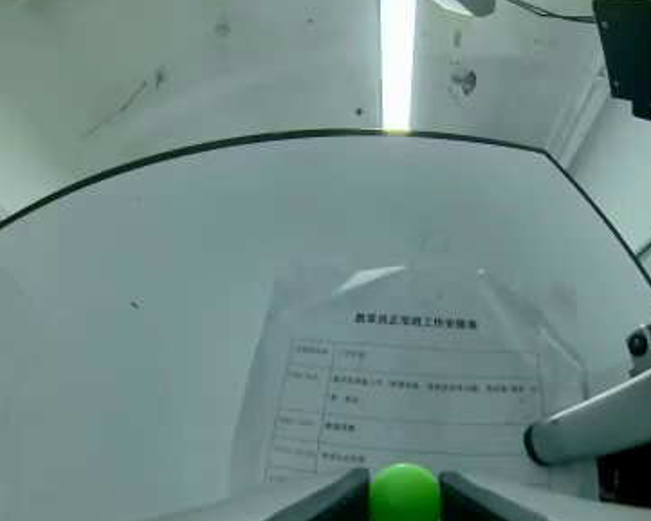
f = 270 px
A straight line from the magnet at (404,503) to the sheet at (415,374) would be 12 centimeters long.
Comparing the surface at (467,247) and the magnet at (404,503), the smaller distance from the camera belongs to the magnet at (404,503).
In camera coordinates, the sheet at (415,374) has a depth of 19 centimeters.
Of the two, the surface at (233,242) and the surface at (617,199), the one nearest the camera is the surface at (233,242).
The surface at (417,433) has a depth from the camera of 16 centimeters.
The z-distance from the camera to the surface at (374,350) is 21 centimeters.
